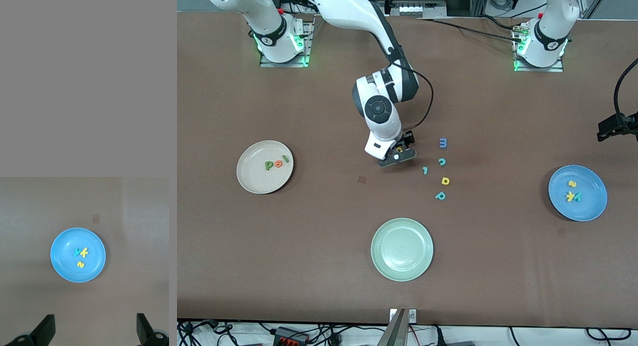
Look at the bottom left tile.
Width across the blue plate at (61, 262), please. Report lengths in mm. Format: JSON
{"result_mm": 197}
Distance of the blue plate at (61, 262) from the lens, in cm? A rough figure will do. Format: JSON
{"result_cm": 51}
